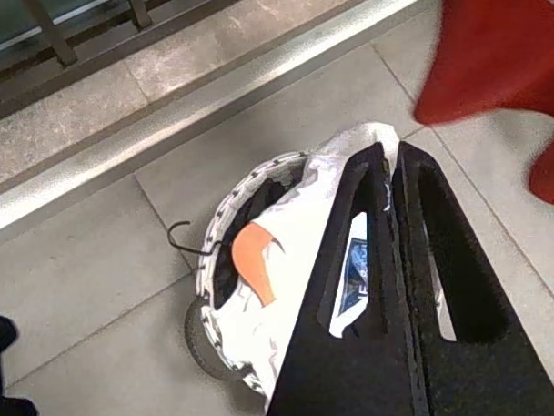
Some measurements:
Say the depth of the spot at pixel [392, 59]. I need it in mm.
1262
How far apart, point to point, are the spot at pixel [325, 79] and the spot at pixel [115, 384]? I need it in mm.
717
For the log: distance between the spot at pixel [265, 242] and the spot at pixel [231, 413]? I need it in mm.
365
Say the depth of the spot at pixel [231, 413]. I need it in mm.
1053
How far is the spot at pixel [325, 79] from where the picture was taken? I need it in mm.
1259
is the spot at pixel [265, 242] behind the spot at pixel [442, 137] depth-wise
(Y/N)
N
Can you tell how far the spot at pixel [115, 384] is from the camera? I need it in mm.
1063
